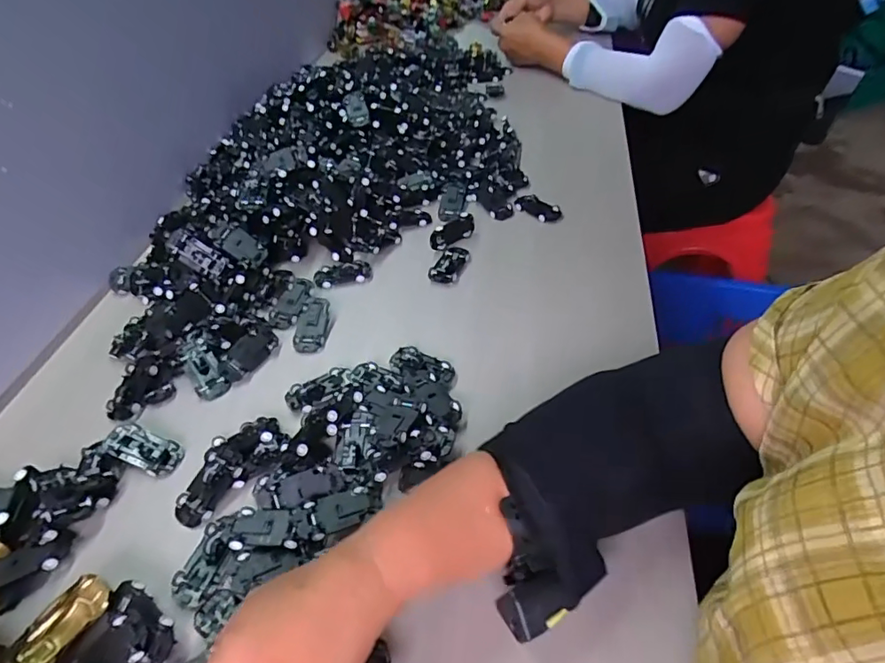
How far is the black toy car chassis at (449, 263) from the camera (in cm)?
62.7
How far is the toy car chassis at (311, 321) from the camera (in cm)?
56.2
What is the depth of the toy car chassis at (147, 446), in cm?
46.1
